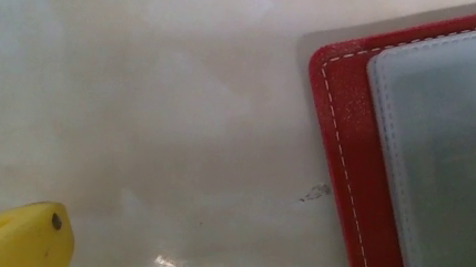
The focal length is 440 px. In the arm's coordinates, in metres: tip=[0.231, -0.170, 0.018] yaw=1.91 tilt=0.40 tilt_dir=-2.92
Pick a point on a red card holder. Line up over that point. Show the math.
Red card holder: pixel (337, 65)
Where the gripper would land: (286, 212)
Gap right in the image ≈ 0.011 m
Gap up in the image ≈ 0.035 m
Image right, in the arm's axes = (cos(yaw), sin(yaw)) = (cos(1.91), sin(1.91)) = (-0.333, 0.943)
Image up, in the arm's axes = (-sin(yaw), cos(yaw)) = (-0.943, -0.333)
Move = gap right × image right + gap up × image up = 0.011 × (-0.333, 0.943) + 0.035 × (-0.943, -0.333) = (-0.037, -0.001) m
New position = tip + move = (0.231, -0.170) + (-0.037, -0.001) = (0.194, -0.171) m
Length of the move = √((-0.037)² + (-0.001)²) = 0.037 m
Lined up already (within 0.02 m)? 0.037 ≥ 0.02, so no
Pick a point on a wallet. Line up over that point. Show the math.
Wallet: pixel (463, 121)
Where the gripper would land: (286, 212)
Gap right in the image ≈ 0.040 m
Gap up in the image ≈ 0.022 m
Image right, in the arm's axes = (cos(yaw), sin(yaw)) = (cos(1.91), sin(1.91)) = (-0.333, 0.943)
Image up, in the arm's axes = (-sin(yaw), cos(yaw)) = (-0.943, -0.333)
Move = gap right × image right + gap up × image up = 0.040 × (-0.333, 0.943) + 0.022 × (-0.943, -0.333) = (-0.034, 0.030) m
New position = tip + move = (0.231, -0.170) + (-0.034, 0.030) = (0.197, -0.140) m
Length of the move = √((-0.034)² + 0.030²) = 0.045 m
Lined up already (within 0.02 m)? 0.045 ≥ 0.02, so no
